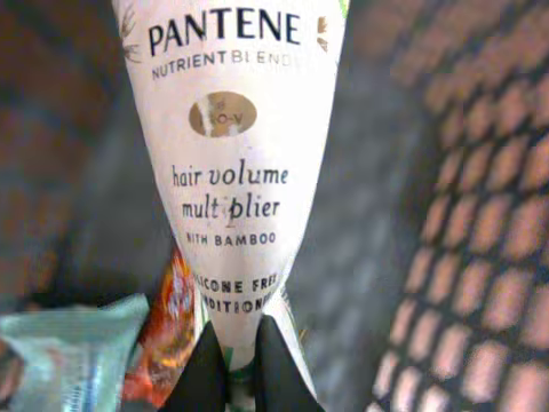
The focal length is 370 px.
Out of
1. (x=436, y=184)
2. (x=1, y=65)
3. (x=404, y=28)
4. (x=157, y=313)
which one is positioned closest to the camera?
(x=1, y=65)

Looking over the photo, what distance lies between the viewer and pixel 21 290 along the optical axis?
8.25 inches

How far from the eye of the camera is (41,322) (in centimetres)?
21.3

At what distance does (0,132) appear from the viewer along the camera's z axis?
0.154 meters

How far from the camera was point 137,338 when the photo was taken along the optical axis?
24.1cm

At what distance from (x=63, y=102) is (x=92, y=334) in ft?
0.455

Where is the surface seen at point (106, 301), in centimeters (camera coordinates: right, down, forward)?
(-12.4, 7.0, 26.4)

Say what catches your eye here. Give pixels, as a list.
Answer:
- Pantene tube [238,172]

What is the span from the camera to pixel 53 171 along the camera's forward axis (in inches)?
8.06

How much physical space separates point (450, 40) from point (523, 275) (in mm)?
137

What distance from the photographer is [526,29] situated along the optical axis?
194 millimetres

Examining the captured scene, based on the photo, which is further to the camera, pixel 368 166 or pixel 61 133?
pixel 368 166

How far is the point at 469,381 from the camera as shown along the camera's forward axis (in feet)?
0.649

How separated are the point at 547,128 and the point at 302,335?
20.4cm

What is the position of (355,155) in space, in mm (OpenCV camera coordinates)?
(61, -39, 288)

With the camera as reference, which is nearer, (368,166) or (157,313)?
(157,313)

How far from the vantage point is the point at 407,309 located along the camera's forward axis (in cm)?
26.3

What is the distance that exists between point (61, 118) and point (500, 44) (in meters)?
0.243
